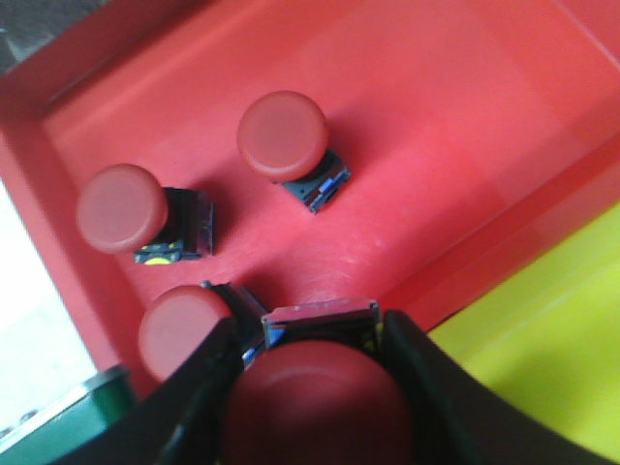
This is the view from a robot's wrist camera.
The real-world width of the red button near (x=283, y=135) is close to 1.5 inches.
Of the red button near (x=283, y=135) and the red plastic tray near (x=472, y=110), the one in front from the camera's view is the red button.
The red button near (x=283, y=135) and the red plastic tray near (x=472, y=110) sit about 4.7 inches from each other.
